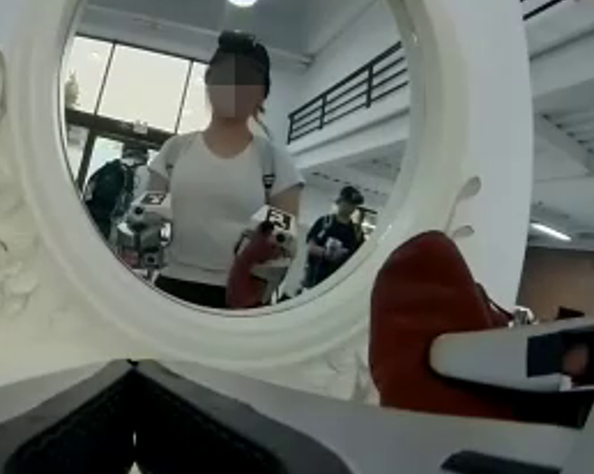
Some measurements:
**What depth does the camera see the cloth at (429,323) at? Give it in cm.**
23.0 cm

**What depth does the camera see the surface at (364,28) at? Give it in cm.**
45.8 cm

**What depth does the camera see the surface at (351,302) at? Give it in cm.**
41.1 cm

